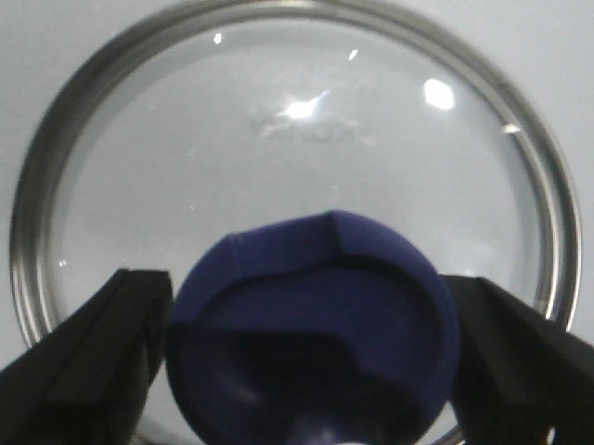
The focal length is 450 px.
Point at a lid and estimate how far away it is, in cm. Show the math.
Location: (224, 118)
Endpoints: (22, 175), (559, 156)
Span in pixels = sqrt((559 - 22)^2 + (175 - 156)^2) = 537 px
Real span ≈ 17.0 cm
Distance from the camera = focal length * real span / span in pixels = 450 * 17.0 / 537 = 14.2 cm
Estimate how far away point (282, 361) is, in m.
0.084
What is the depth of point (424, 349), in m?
0.084
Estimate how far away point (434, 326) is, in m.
0.085
